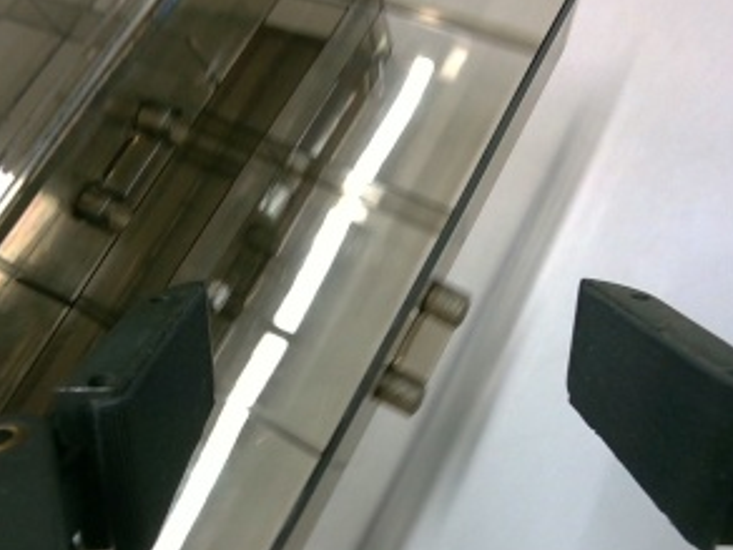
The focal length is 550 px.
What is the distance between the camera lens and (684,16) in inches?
8.69

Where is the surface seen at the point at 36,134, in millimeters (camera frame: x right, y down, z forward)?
(-71, -30, 115)

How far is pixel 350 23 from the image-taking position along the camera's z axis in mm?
207

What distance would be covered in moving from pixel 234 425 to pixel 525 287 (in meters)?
0.11

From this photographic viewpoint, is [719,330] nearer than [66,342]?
No

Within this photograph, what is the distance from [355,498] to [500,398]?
57mm

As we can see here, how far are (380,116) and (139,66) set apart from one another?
0.12 meters

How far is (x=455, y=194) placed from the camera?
21.0 centimetres

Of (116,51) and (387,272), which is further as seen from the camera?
(387,272)

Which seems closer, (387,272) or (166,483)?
(166,483)

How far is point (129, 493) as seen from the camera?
0.214 ft

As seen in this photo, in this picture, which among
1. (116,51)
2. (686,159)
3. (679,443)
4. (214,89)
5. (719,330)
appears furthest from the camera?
(686,159)

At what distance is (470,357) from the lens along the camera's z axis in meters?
0.19

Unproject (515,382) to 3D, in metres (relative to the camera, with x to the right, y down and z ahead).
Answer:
(0.049, 0.035, 0.180)

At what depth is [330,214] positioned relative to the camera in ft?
0.71

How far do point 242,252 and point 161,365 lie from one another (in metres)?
0.12

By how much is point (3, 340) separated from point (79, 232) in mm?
30

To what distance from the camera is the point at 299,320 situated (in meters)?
0.20

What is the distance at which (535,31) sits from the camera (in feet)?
0.76

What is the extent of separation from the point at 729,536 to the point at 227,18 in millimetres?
149

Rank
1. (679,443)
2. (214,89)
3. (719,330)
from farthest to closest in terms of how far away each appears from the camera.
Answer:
(719,330) > (214,89) > (679,443)

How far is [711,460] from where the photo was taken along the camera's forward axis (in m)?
0.07

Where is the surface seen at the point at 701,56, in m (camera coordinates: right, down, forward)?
(0.129, -0.084, 0.212)
